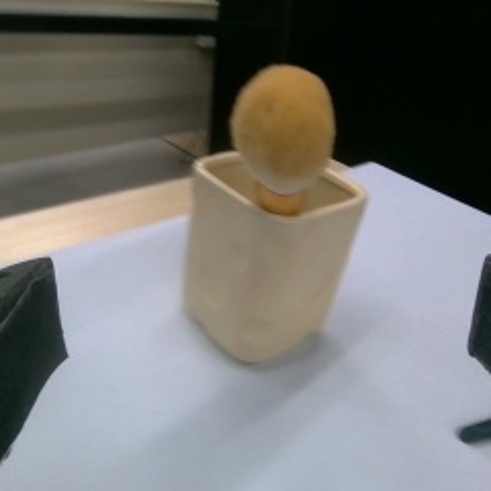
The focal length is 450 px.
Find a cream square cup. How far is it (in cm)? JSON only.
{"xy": [264, 258], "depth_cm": 22.9}
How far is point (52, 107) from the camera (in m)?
1.398
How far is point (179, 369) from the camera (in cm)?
26.8
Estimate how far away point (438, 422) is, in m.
0.260
